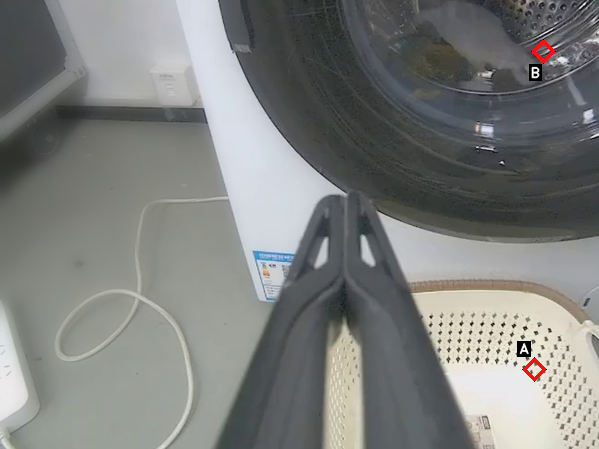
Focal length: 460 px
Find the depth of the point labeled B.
15.4 in.
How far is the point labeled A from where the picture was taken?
22.1 in.
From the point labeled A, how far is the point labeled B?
15.6 in.
